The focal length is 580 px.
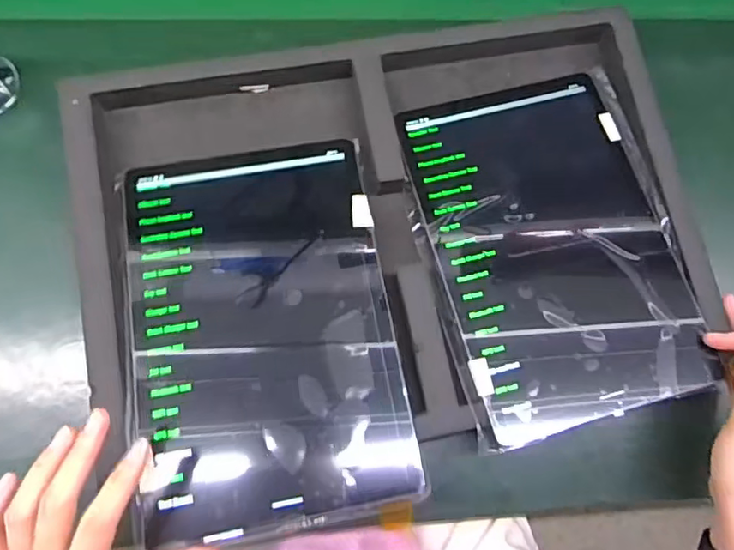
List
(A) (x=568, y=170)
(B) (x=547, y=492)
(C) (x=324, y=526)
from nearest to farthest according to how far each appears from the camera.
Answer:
1. (C) (x=324, y=526)
2. (B) (x=547, y=492)
3. (A) (x=568, y=170)

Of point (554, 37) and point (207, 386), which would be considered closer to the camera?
point (207, 386)

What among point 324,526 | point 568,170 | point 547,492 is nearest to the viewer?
point 324,526

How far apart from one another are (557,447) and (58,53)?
1.576 ft

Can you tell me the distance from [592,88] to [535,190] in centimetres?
10.8

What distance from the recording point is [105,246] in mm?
397

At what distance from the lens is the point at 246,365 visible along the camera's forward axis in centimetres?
37.7

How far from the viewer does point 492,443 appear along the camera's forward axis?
0.368m

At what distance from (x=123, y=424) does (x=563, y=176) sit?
1.154 feet

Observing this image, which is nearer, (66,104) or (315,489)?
(315,489)

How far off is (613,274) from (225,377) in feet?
0.906

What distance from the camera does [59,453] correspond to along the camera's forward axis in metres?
0.308

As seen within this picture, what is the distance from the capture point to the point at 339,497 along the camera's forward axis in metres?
0.351

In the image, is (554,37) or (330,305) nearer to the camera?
(330,305)

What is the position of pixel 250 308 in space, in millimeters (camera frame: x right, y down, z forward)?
(-77, 22, 391)

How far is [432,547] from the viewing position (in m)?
0.551

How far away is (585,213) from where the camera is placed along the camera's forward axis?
423mm

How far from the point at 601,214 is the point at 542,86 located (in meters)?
0.120

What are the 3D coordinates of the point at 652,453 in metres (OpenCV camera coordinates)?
(0.207, 0.129, 0.407)

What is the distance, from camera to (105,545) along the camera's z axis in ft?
0.979

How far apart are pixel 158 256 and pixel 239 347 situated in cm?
8.4

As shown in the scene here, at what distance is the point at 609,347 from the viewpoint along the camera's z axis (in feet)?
1.267

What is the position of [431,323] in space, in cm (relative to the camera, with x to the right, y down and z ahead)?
(4.5, 3.3, 39.3)
